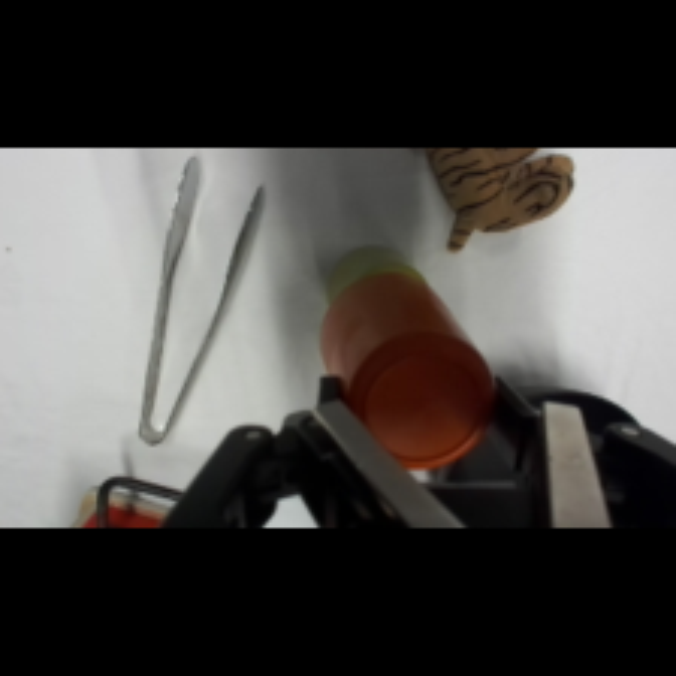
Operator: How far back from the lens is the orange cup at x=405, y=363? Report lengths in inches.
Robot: 5 inches
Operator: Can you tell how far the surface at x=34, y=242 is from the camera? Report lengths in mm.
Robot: 291 millimetres
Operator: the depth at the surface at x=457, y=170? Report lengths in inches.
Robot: 10 inches
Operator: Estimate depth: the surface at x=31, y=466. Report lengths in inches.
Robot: 13 inches
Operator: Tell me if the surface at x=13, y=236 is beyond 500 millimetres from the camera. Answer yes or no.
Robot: no
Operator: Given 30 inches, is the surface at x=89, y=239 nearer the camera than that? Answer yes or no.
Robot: yes
